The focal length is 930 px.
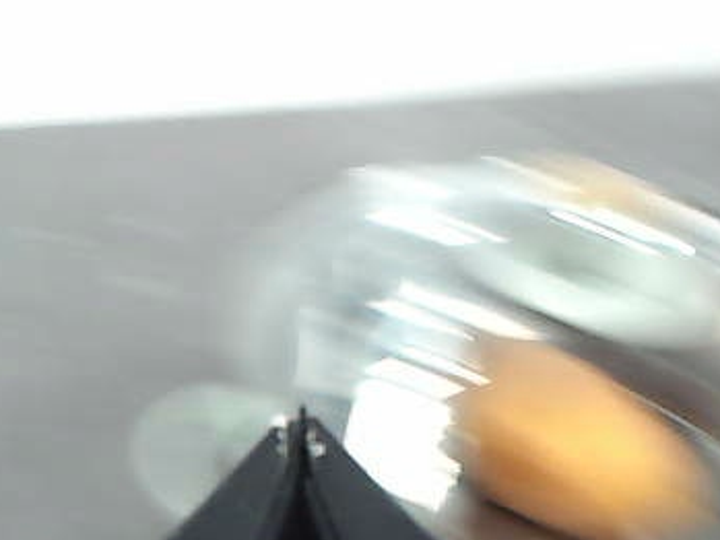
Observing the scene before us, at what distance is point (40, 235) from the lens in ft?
2.05

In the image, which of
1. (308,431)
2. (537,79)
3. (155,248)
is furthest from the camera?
(537,79)

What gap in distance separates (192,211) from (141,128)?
0.465 ft

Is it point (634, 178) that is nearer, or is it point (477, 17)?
point (634, 178)

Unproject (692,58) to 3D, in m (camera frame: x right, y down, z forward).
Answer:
(0.311, -0.199, 0.904)

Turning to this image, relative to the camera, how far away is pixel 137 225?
64.0cm

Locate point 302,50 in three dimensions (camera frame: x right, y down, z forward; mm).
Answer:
(-51, -194, 822)

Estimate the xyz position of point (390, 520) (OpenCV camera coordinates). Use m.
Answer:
(0.003, 0.026, 0.098)

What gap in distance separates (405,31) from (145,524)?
1.815 feet

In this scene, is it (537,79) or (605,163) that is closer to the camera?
(605,163)

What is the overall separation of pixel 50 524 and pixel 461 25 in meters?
0.60

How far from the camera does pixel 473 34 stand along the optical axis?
87.0 centimetres

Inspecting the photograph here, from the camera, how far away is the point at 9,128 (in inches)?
29.70

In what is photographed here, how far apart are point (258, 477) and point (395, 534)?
0.067 feet

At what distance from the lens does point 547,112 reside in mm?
796

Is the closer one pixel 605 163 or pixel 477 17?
pixel 605 163

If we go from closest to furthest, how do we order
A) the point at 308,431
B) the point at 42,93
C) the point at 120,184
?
the point at 308,431
the point at 120,184
the point at 42,93

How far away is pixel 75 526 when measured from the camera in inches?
16.60

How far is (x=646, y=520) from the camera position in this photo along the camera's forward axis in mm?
381

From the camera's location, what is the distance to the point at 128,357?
1.716 ft

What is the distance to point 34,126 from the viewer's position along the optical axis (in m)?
0.76

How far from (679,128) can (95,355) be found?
0.51 m

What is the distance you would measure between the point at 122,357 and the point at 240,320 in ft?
0.24
